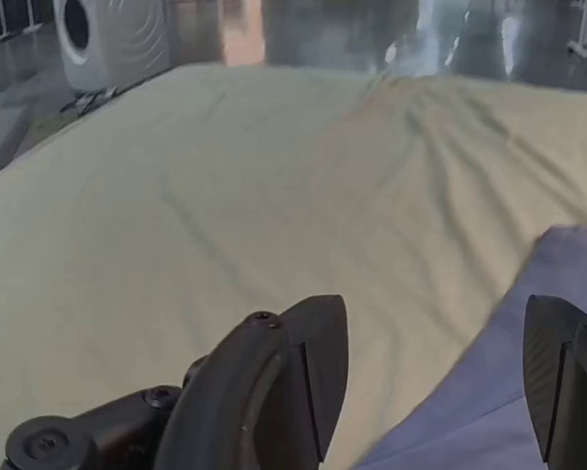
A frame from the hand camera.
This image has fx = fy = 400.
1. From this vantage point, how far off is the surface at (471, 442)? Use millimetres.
288mm.
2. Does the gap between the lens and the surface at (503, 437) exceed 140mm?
Yes.
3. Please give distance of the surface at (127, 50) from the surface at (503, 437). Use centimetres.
266cm.
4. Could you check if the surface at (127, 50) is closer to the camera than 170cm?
No.
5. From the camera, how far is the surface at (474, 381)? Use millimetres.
330mm.
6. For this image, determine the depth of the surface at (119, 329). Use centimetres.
44cm.
